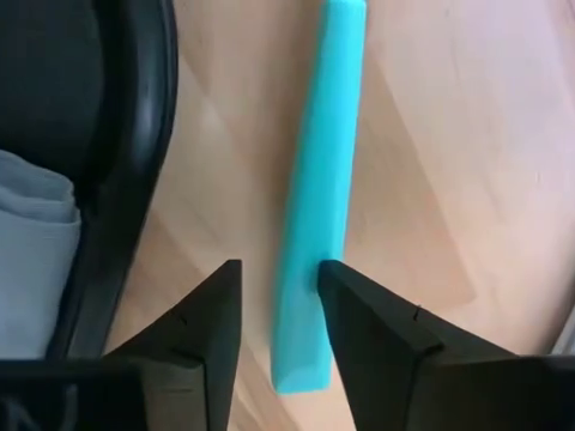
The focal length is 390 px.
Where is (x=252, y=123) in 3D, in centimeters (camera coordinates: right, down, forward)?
(-0.9, -2.2, 9.5)

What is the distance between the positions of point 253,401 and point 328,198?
7.4 centimetres

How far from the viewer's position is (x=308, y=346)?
109 millimetres

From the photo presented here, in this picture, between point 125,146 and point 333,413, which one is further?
point 333,413

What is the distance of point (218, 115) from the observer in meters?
0.09

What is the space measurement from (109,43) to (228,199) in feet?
0.15

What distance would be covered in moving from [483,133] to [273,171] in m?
0.05

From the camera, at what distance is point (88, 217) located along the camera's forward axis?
10.0 cm

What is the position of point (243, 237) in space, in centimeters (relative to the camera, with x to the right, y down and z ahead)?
(-1.2, 0.6, 10.6)

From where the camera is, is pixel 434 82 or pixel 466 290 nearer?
pixel 434 82

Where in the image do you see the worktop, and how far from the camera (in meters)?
[436,156], 0.102 meters

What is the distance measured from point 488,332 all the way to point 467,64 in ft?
0.26

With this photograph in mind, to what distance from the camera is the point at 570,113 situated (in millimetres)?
101

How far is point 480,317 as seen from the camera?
0.398 ft

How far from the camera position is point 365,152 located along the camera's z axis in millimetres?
101

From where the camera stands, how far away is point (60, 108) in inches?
3.47

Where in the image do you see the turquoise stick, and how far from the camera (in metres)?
(319, 180), 0.097 metres

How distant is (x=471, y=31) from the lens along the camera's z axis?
92mm

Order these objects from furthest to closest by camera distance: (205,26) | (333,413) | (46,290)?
1. (333,413)
2. (46,290)
3. (205,26)
